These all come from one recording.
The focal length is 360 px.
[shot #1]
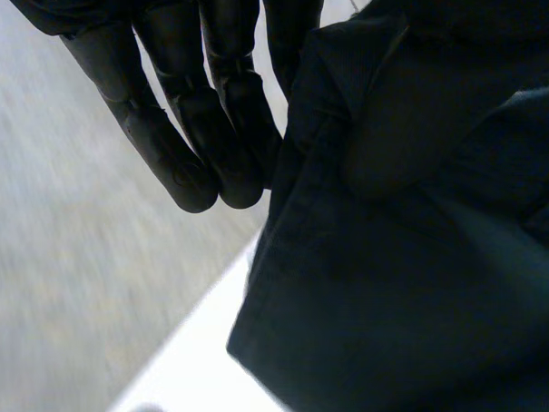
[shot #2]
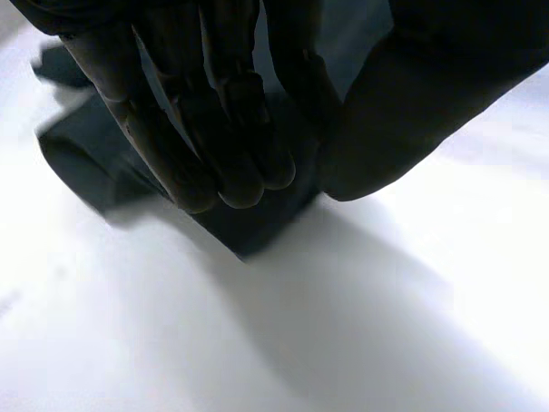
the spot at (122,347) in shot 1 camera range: 55.9 cm
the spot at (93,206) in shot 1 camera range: 55.2 cm
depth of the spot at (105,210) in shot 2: 28.6 cm
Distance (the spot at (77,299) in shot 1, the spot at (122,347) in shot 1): 10.4 cm
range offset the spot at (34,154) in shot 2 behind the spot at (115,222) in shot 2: 7.7 cm
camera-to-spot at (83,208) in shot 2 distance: 29.4 cm
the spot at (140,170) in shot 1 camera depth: 58.3 cm
